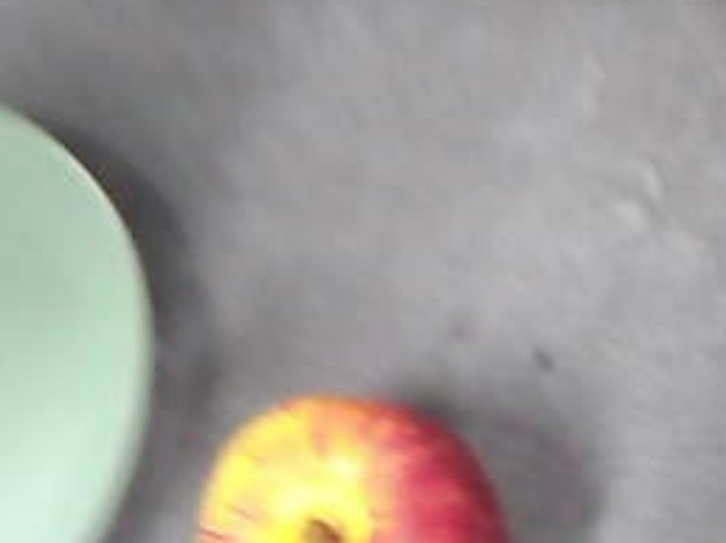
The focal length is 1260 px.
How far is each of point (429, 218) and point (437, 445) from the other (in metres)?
0.10

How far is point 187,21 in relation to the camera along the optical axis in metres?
0.42

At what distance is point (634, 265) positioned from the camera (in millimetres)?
345

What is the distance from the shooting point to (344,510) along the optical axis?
0.27m

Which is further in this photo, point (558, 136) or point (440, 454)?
point (558, 136)

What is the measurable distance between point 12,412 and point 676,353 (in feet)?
0.62

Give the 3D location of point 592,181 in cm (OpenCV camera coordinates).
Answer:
(6.3, -2.5, 35.7)

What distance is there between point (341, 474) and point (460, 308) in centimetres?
8.9

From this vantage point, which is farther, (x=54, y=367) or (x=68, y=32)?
(x=68, y=32)

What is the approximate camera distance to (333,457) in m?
0.28

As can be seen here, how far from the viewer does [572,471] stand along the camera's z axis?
328mm

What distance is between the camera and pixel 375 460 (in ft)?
0.91

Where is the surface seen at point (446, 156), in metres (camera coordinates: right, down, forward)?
(0.024, -0.033, 0.372)

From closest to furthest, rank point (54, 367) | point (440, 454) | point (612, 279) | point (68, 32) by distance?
1. point (440, 454)
2. point (612, 279)
3. point (54, 367)
4. point (68, 32)

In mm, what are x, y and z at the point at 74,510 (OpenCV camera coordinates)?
(-79, 66, 343)

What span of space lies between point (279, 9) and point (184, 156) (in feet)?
0.19

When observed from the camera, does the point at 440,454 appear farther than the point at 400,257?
No

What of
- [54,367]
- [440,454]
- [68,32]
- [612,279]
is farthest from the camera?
[68,32]

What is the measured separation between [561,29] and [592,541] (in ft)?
0.49

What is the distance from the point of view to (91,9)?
428 mm

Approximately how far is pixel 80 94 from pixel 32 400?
0.348ft

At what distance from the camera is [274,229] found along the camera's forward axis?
37.7 cm

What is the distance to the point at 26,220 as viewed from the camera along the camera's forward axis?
395 millimetres
